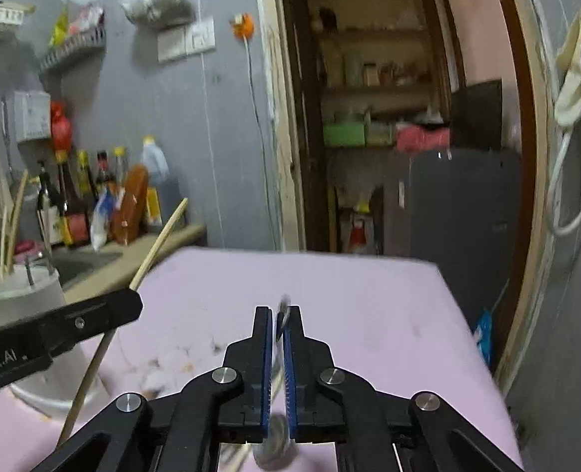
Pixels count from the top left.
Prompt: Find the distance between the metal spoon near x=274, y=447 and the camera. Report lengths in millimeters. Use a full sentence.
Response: The range from the camera to the metal spoon near x=274, y=447 is 167 mm.

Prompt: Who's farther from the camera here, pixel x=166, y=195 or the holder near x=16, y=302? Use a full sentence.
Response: Given pixel x=166, y=195 and the holder near x=16, y=302, the farther one from the lens is pixel x=166, y=195.

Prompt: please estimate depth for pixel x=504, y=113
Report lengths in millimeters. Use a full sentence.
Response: By my estimate, pixel x=504, y=113 is 929 mm from the camera.

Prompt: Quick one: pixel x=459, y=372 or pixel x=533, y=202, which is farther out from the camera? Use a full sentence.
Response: Between pixel x=533, y=202 and pixel x=459, y=372, the object deeper in the scene is pixel x=533, y=202.

